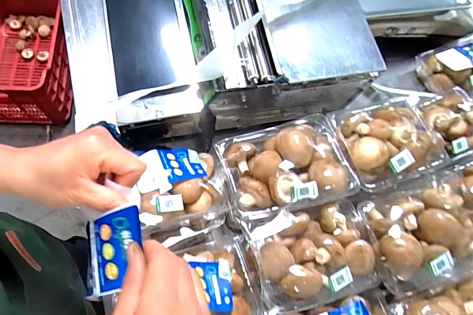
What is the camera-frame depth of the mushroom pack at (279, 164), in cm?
46.5
